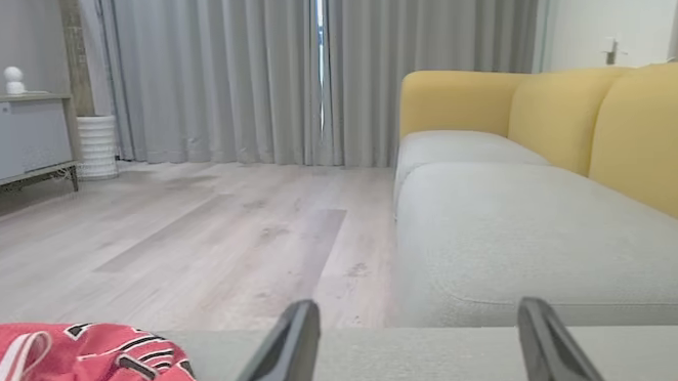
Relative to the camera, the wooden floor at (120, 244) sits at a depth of 2.0 m.
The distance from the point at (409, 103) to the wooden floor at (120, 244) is 1.7 m.
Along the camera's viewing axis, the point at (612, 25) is 2.2 m out.
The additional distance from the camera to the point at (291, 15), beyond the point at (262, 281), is 2.1 m.
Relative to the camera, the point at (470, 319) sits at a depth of 0.6 m.
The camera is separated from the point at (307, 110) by 3.8 m.
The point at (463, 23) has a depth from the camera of 3.6 m.
